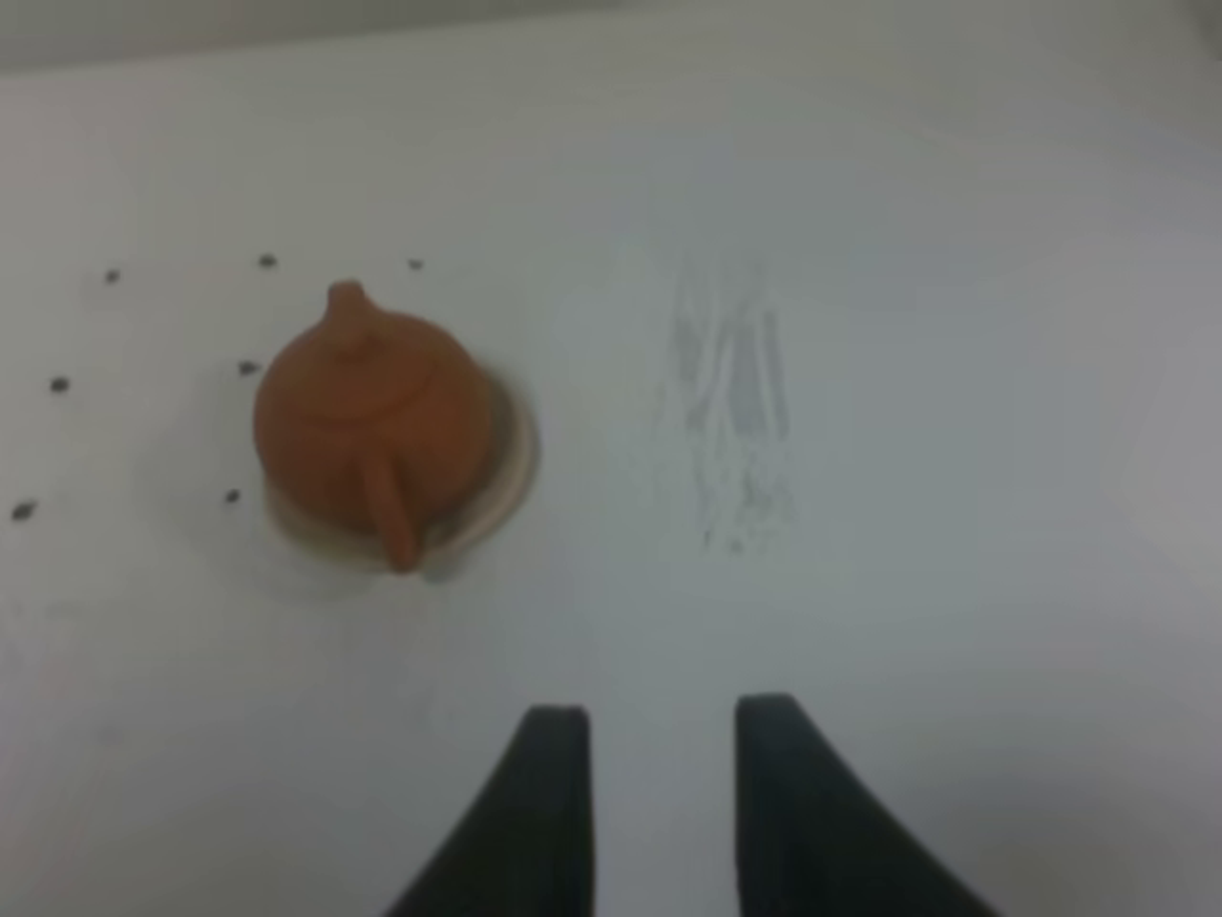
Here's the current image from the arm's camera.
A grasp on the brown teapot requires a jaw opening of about 89 mm.
